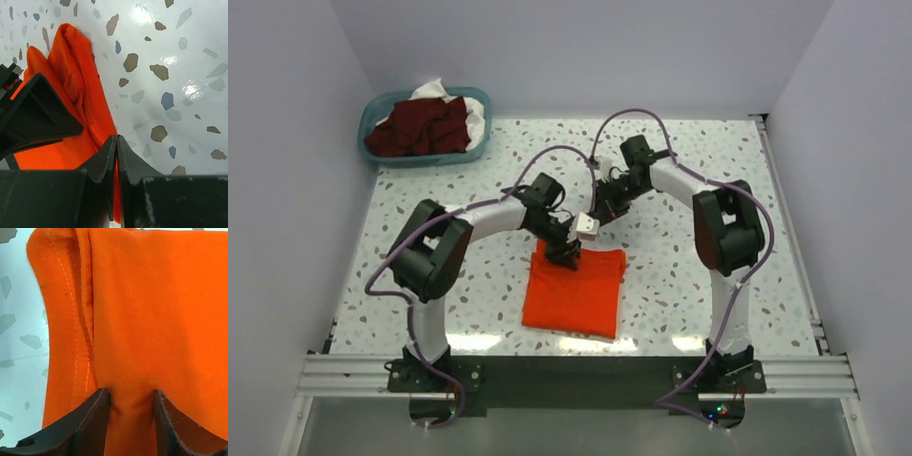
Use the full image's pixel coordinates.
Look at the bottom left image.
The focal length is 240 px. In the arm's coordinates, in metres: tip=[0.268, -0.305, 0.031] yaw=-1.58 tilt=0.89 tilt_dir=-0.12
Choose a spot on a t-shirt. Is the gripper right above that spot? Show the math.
T-shirt: at (214, 315)
Spot straight below the gripper: (130, 393)
Offset right in the picture ≈ 0.051 m
Offset up in the picture ≈ 0.048 m
Picture right, in the arm's axes = (cos(yaw), sin(yaw)) = (cos(-1.58), sin(-1.58)) = (-0.009, -1.000)
Picture up, in the arm's axes = (-sin(yaw), cos(yaw)) = (1.000, -0.009)
Move = offset right × picture right + offset up × picture up = 0.051 × (-0.009, -1.000) + 0.048 × (1.000, -0.009) = (0.048, -0.051) m
Target = tip + move = (0.268, -0.305) + (0.048, -0.051) = (0.316, -0.356) m
Length of the move = √(0.048² + (-0.051)²) = 0.070 m
Lined up (within 0.02 m)? 0.070 ≥ 0.02, so no
